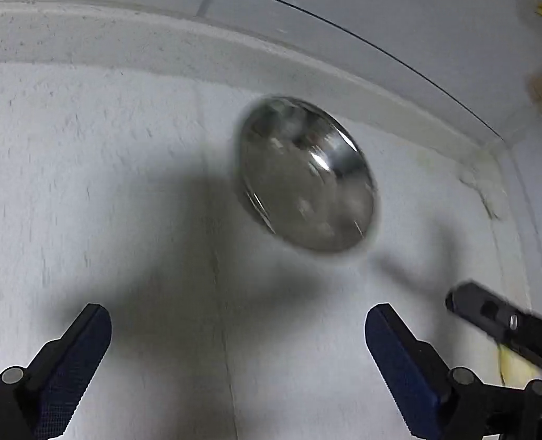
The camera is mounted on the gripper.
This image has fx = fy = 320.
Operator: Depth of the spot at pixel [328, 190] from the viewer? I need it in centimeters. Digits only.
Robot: 25.5
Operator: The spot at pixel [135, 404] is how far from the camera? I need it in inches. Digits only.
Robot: 5.6
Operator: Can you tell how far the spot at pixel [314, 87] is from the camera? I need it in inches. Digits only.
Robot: 11.4
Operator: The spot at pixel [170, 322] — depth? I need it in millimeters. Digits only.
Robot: 169
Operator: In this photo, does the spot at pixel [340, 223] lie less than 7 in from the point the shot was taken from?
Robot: nope
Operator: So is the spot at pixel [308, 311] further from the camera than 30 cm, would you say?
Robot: nope
